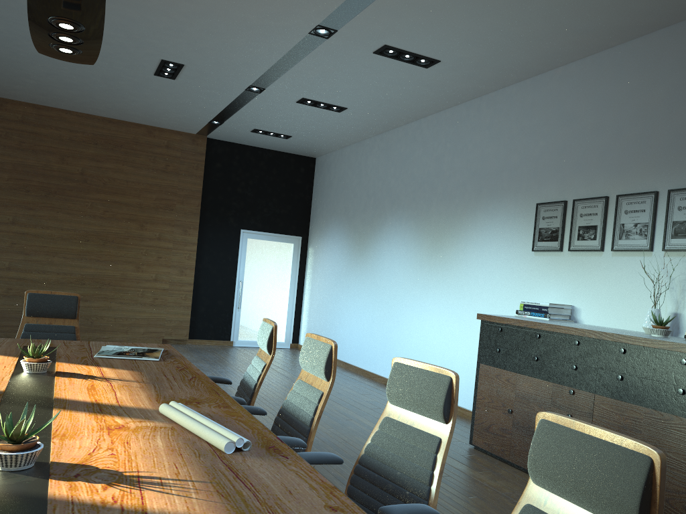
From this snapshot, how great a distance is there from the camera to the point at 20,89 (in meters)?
8.54

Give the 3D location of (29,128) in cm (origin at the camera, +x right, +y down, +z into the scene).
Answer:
(-490, -244, 929)

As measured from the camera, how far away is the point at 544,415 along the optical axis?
164 cm

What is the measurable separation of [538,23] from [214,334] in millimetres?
7718

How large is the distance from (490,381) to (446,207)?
110 inches

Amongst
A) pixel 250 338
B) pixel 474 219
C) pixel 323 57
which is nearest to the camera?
pixel 323 57

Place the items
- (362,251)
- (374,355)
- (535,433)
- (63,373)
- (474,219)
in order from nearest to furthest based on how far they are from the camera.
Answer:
(535,433)
(63,373)
(474,219)
(374,355)
(362,251)

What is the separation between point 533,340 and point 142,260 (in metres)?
7.29

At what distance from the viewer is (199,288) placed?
1064 centimetres

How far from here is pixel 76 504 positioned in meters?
1.51

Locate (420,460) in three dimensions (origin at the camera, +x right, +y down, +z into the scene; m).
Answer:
(0.30, 0.68, 2.28)

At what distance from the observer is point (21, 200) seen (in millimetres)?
9292

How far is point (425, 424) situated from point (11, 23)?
616 centimetres

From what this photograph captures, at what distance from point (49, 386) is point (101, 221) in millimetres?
7609

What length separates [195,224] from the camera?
1046cm

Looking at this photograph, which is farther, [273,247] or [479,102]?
[273,247]

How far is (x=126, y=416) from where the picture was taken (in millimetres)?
2392

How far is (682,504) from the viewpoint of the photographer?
3.62 metres

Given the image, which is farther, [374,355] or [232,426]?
[374,355]

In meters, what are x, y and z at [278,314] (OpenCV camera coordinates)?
(-1.23, 0.57, 11.32)

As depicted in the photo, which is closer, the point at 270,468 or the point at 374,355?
the point at 270,468

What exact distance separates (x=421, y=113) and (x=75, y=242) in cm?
590

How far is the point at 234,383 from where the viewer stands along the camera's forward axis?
24.3 feet
